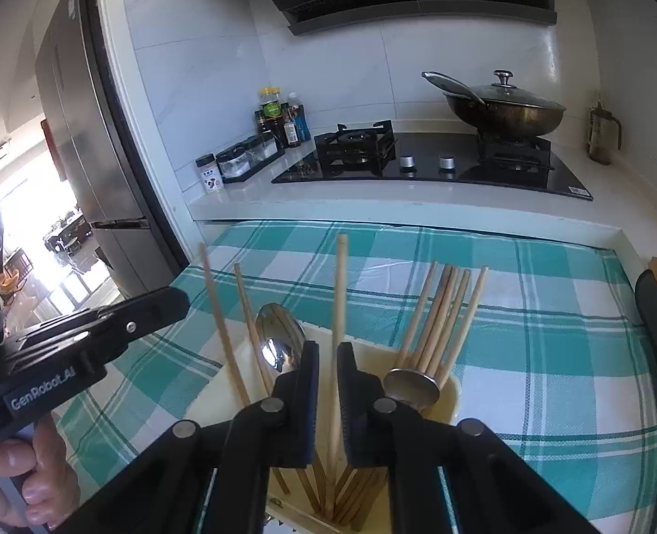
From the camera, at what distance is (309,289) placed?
43.3 centimetres

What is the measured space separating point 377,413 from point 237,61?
1105 millimetres

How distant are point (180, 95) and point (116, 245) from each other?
2.710ft

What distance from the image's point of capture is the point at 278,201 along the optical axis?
0.601 meters

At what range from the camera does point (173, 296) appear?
0.135 meters

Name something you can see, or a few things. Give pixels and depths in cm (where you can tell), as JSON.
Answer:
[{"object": "fridge", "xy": [83, 139]}, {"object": "lidded wok", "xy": [509, 111], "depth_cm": 42.9}, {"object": "cream utensil holder", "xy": [453, 394], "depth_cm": 14.5}]

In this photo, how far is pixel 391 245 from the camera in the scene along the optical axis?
1.549 ft

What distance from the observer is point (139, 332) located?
0.373ft

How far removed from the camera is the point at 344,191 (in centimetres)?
56.3

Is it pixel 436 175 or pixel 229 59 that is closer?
pixel 436 175

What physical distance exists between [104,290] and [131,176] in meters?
3.391

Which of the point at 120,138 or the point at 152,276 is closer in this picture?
the point at 120,138

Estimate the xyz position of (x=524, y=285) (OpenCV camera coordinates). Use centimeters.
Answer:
(28.5, 2.5, 34.1)

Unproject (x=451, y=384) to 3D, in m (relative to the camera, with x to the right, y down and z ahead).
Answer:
(0.074, 0.070, 0.149)

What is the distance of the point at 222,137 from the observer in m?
0.805

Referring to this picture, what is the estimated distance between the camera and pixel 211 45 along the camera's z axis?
2.168 ft

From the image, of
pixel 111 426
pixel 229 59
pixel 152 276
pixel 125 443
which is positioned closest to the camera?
pixel 125 443

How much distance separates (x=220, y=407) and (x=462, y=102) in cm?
68.3
